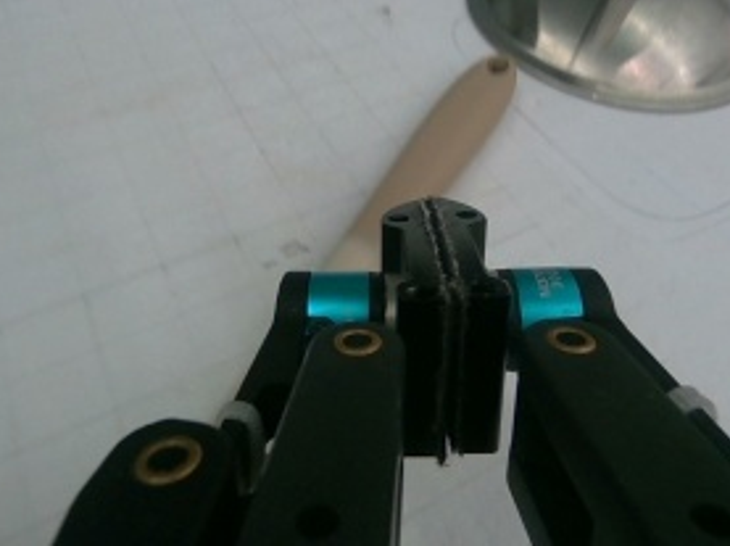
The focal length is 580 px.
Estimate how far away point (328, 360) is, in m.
0.065
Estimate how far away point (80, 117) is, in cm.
21.7
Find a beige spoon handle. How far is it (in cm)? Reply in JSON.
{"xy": [459, 122], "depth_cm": 20.8}
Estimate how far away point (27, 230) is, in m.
0.183
